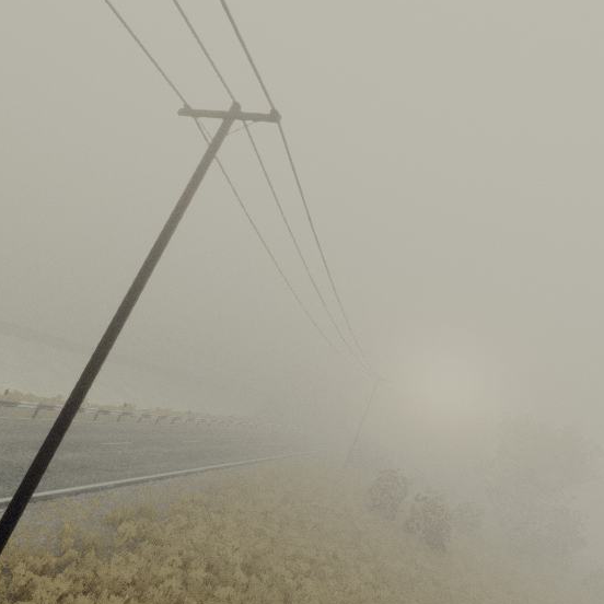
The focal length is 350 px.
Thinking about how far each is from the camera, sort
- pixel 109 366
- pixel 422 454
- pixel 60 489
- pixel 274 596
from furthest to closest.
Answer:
pixel 422 454, pixel 109 366, pixel 60 489, pixel 274 596

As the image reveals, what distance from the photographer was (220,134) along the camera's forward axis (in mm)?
8274

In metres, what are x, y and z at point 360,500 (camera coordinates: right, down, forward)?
(4.87, 16.51, 28.42)

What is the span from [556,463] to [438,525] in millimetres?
20131

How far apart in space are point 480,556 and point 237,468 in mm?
19787

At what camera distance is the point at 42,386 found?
28.5 meters

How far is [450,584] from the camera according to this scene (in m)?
18.2

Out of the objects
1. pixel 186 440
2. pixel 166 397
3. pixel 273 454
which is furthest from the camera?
pixel 166 397

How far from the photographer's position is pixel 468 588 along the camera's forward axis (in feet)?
60.4

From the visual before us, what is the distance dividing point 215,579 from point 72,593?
13.9 ft

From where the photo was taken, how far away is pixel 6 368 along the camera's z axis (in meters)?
29.8

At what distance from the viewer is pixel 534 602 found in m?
20.2

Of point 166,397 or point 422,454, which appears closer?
point 166,397

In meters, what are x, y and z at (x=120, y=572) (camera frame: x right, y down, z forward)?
(-5.03, 7.57, 9.66)

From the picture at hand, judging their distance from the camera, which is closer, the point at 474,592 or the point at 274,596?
the point at 274,596

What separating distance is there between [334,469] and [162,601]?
31.7 m

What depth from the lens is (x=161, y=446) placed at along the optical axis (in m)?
22.2

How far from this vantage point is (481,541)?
3212 centimetres

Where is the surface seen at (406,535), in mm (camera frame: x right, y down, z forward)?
(7553, 16912, 24621)
